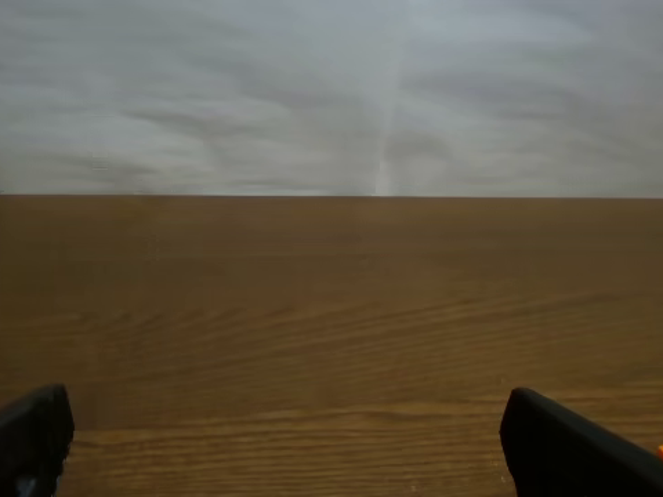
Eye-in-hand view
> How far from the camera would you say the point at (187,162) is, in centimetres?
59.1 centimetres
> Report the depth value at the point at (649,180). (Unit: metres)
0.799 metres
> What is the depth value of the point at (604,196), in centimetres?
79.2 centimetres
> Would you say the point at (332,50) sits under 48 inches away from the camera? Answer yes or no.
yes
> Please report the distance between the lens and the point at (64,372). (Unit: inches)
12.1 inches
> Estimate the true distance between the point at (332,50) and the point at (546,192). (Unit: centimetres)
42.4 centimetres
